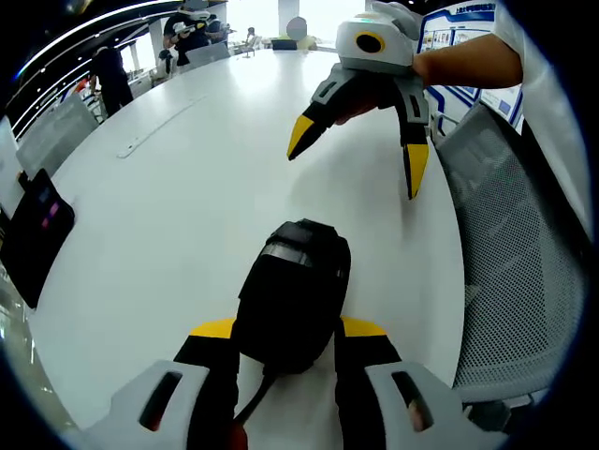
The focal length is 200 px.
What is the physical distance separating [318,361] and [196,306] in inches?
4.48

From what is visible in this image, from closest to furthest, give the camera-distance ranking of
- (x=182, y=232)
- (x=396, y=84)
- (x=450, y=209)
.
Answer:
(x=396, y=84), (x=182, y=232), (x=450, y=209)

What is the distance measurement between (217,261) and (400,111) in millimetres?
231

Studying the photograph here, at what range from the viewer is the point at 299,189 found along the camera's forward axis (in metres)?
0.228

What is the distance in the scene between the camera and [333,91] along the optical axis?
168mm

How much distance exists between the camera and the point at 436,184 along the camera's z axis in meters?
0.249

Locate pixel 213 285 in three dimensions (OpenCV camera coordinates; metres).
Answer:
(-0.072, 0.052, 0.163)

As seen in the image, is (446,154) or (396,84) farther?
(446,154)

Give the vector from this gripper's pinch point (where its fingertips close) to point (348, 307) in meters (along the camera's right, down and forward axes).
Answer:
(0.044, 0.011, 0.041)

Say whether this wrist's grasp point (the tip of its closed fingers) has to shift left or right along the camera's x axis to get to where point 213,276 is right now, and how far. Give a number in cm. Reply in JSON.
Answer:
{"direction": "left", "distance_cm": 7.7}

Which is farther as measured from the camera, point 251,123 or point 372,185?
point 251,123

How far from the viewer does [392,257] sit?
0.183m

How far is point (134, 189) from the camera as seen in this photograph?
229 millimetres

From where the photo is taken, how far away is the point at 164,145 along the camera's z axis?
0.958 ft

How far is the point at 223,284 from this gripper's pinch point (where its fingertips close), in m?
0.083

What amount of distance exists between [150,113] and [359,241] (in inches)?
26.17

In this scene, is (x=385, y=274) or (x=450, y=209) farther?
(x=450, y=209)

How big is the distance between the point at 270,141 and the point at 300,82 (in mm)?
391

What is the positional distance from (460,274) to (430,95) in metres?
3.399

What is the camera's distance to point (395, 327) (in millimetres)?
145

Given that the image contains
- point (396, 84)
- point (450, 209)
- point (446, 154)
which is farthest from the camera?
point (446, 154)

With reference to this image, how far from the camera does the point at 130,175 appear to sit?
0.815 ft

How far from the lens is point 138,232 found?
0.188 m

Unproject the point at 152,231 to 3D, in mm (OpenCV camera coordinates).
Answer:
(-167, 4, 190)

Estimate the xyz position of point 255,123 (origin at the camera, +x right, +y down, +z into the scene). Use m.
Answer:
(-0.071, -0.189, 0.321)

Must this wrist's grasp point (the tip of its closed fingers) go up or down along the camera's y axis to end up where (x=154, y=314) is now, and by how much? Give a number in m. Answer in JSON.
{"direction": "down", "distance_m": 0.024}

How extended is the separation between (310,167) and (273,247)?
194 mm
